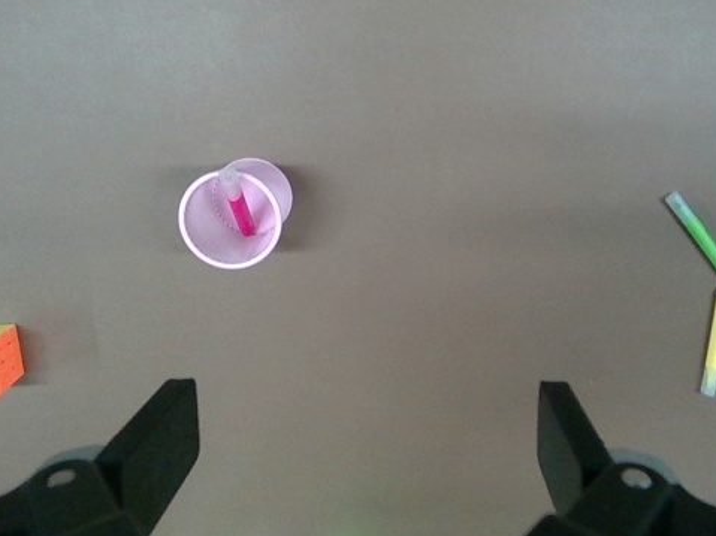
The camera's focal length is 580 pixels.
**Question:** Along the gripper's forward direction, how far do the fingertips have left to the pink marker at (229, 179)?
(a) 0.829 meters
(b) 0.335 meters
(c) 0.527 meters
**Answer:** (b) 0.335 meters

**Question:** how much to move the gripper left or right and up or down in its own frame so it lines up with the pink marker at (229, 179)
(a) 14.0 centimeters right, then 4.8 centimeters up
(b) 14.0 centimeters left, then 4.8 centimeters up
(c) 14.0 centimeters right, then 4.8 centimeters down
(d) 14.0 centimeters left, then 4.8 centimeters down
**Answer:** (b) 14.0 centimeters left, then 4.8 centimeters up

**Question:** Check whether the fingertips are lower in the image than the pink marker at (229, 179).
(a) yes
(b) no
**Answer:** (a) yes

